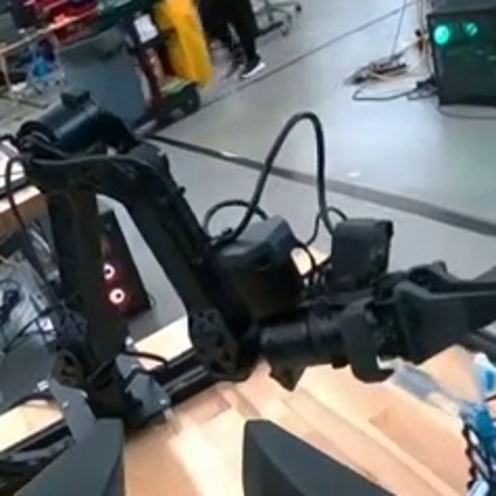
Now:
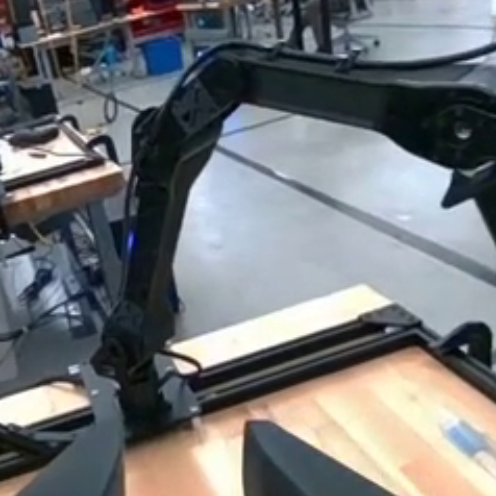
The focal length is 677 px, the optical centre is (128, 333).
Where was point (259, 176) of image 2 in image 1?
[207, 159]
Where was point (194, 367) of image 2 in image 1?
[159, 362]
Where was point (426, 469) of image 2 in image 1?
[392, 418]
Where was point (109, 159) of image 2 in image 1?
hidden
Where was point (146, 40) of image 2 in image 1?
[73, 46]
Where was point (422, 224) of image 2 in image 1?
[372, 177]
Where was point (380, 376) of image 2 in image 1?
hidden
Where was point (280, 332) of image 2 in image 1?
hidden
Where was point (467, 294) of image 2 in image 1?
[426, 238]
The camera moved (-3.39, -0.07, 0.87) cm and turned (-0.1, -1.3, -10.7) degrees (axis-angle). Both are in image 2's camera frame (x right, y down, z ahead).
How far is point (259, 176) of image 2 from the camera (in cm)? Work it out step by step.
In image 1: (207, 159)
Lens distortion: small
Without the rotation = (207, 159) rotated by (0.1, 1.3, 10.7) degrees = (254, 176)
Parallax in x = 254 - 259 = -5 px, too small to triangulate
Estimated depth ≈ 430.2 cm
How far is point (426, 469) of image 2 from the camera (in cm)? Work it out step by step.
In image 1: (392, 418)
Lens distortion: small
Without the rotation = (392, 418) rotated by (0.1, 1.3, 10.7) degrees = (389, 467)
Parallax in x = 389 - 426 = -37 px
Pixels from centre = 389 - 128 = 261 px
Depth = (focal length * move right - pixels from centre * move ahead) / parallax = (677 * (-3.39) - 261 * 0.87) / (-37) = (-2295.03 - 227.07) / (-37) = -2522.1 / (-37) = 68.2 cm
